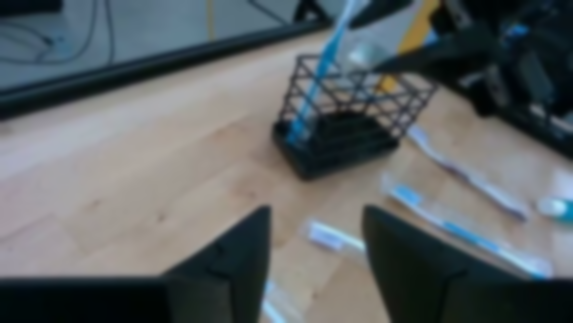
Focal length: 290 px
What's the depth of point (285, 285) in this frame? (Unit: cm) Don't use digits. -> Twenty-two centimetres
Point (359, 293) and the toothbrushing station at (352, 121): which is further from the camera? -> The toothbrushing station at (352, 121)
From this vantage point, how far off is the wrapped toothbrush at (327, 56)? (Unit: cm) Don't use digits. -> Twenty-seven centimetres
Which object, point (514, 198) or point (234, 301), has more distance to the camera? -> Point (514, 198)
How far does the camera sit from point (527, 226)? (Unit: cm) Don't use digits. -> Thirty-six centimetres
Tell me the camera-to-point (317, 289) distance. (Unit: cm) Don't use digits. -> Twenty-three centimetres
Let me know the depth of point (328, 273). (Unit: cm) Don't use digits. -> Twenty-four centimetres
